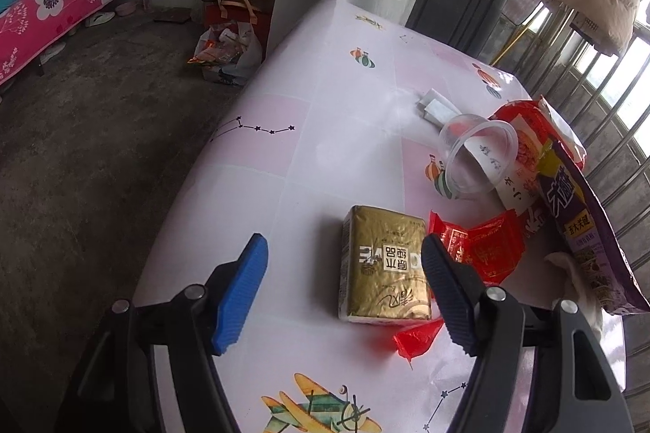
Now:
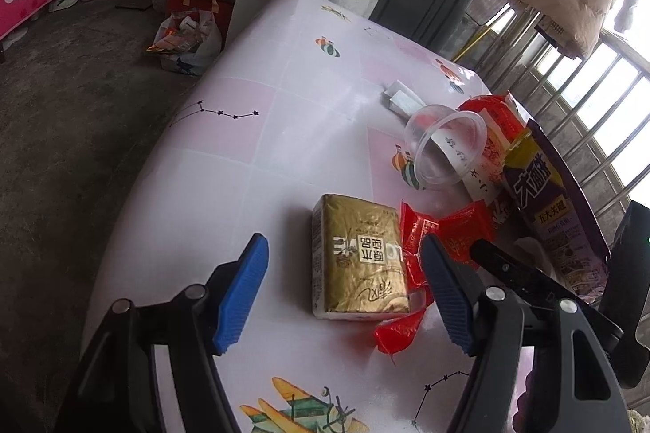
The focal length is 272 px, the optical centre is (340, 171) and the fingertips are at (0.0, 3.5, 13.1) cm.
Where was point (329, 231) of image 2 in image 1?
[356, 241]
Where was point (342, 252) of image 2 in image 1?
[367, 260]
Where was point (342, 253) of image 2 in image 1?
[367, 262]
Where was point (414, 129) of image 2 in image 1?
[447, 138]
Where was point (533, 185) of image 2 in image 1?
[563, 195]
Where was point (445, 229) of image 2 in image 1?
[474, 239]
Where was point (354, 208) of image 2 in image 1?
[382, 219]
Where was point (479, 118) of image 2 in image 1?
[510, 127]
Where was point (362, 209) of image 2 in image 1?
[389, 220]
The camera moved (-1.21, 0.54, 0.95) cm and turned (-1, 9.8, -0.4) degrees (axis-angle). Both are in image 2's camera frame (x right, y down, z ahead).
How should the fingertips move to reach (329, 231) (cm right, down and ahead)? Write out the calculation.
In image 1: (356, 241)
Lens distortion: small
Corrected for the turn = (356, 241) rotated by (1, -9.8, 0.4) degrees = (309, 236)
Parallax in x = 309 - 329 = -20 px
Pixels from centre = 309 - 340 = -31 px
Depth = (focal length * move right - pixels from centre * move ahead) / parallax = (272 * (-1.21) - (-31) * 0.95) / (-20) = (-329.12 - (-29.45)) / (-20) = -299.67 / (-20) = 15.0 cm
Right of the camera = (x - centre x) * depth / focal length = (329 - 340) * 15.0 / 272 = -0.6 cm
Down from the camera = (y - centre y) * depth / focal length = (231 - 171) * 15.0 / 272 = 3.3 cm
Offset = (right, down, depth) - fingertips = (-0.6, 3.3, 15.0) - (0.0, 3.5, 13.1) = (-0.6, -0.2, 1.9) cm
Would closing now pinch that exact spot? no
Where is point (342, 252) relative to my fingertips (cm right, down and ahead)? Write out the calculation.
In image 1: (367, 260)
Lens distortion: small
Corrected for the turn = (367, 260) rotated by (1, -9.8, 0.4) degrees = (320, 255)
Parallax in x = 320 - 342 = -22 px
Pixels from centre = 320 - 340 = -20 px
Depth = (focal length * move right - pixels from centre * move ahead) / parallax = (272 * (-1.21) - (-20) * 0.95) / (-22) = (-329.12 - (-19)) / (-22) = -310.12 / (-22) = 14.1 cm
Right of the camera = (x - centre x) * depth / focal length = (342 - 340) * 14.1 / 272 = 0.1 cm
Down from the camera = (y - centre y) * depth / focal length = (252 - 171) * 14.1 / 272 = 4.2 cm
Offset = (right, down, depth) - fingertips = (0.1, 4.2, 14.1) - (0.0, 3.5, 13.1) = (0.1, 0.7, 1.0) cm
Would closing now pinch that exact spot? maybe
